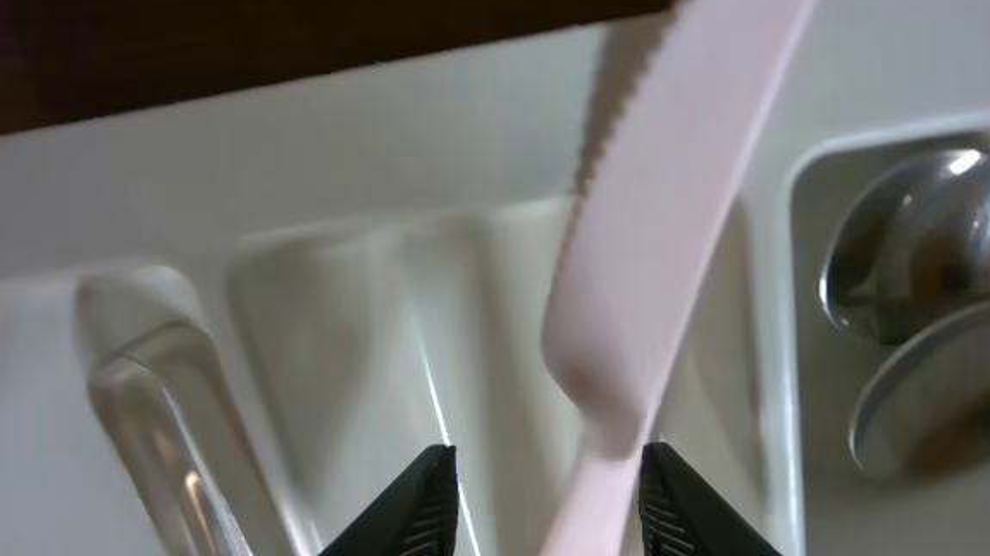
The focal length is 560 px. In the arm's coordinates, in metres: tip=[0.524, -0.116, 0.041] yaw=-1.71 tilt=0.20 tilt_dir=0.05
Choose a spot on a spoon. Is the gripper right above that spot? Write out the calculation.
Spoon: pixel (958, 229)
Where the gripper would land: (555, 370)
Gap right in the picture ≈ 0.084 m
Gap up in the picture ≈ 0.036 m
Picture right, in the arm's axes = (cos(yaw), sin(yaw)) = (cos(-1.71), sin(-1.71)) = (-0.139, -0.990)
Picture up, in the arm's axes = (-sin(yaw), cos(yaw)) = (0.990, -0.139)
Move = gap right × picture right + gap up × picture up = 0.084 × (-0.139, -0.990) + 0.036 × (0.990, -0.139) = (0.024, -0.088) m
Goal = tip + move = (0.524, -0.116) + (0.024, -0.088) = (0.548, -0.204) m
Length of the move = √(0.024² + (-0.088)²) = 0.091 m
Lined up (within 0.02 m)? 0.091 ≥ 0.02, so no
